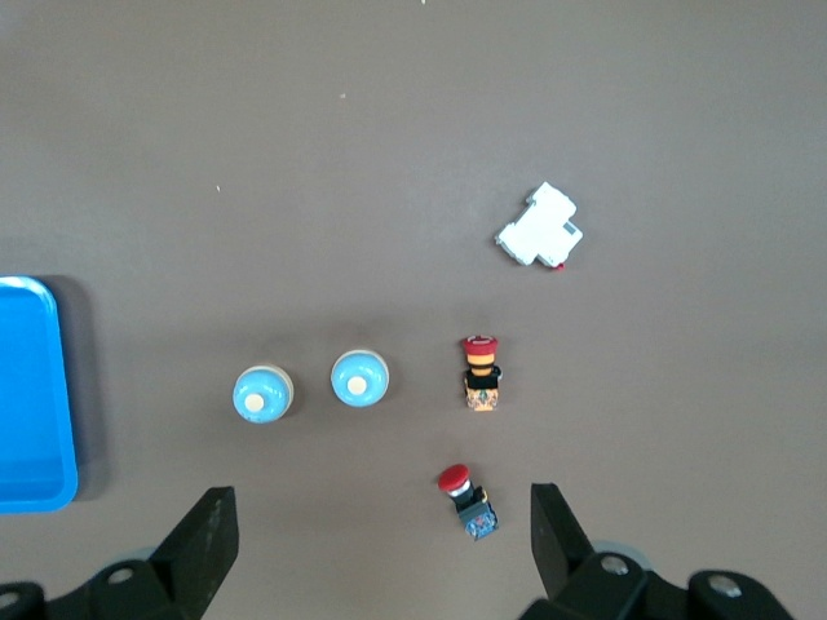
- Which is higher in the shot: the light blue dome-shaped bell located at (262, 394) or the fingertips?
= the light blue dome-shaped bell located at (262, 394)
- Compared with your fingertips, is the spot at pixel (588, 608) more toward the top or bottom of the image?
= bottom
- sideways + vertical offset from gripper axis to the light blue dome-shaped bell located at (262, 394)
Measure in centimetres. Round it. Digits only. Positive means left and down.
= [15, 7]
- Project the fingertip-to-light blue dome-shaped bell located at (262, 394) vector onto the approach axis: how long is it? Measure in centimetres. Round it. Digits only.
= 35
